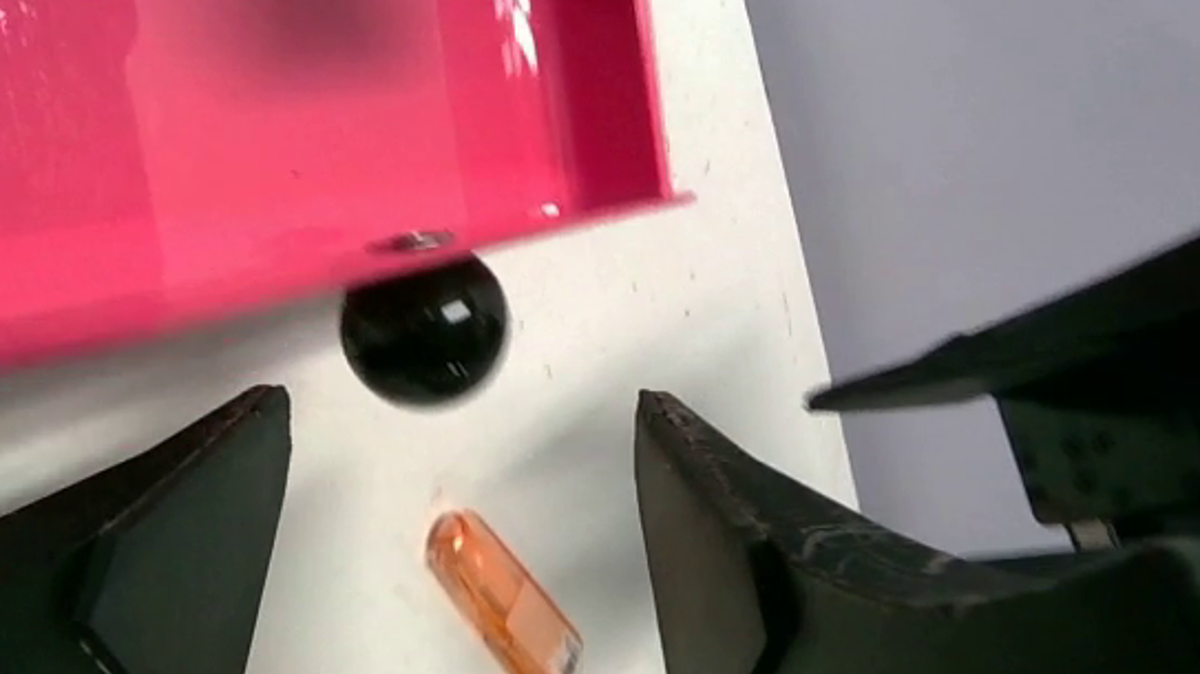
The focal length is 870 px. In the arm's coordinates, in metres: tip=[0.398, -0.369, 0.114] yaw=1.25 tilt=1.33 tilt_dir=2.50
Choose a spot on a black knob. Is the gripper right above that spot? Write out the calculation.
Black knob: at (420, 334)
Going straight down, the gripper lands at: (420, 413)
Error right in the image ~ -0.006 m
Error up in the image ~ 0.013 m
Image right, in the arm's axes = (cos(yaw), sin(yaw)) = (cos(1.25), sin(1.25)) = (0.315, 0.949)
Image up, in the arm's axes = (-sin(yaw), cos(yaw)) = (-0.949, 0.315)
Move = error right * image right + error up * image up = -0.006 * (0.315, 0.949) + 0.013 * (-0.949, 0.315) = (-0.014, -0.002) m
Goal = tip + move = (0.398, -0.369) + (-0.014, -0.002) = (0.384, -0.371) m
Distance to move = sqrt((-0.014)**2 + (-0.002)**2) = 0.014 m
Lined up (within 0.02 m)? 0.014 < 0.02, so yes
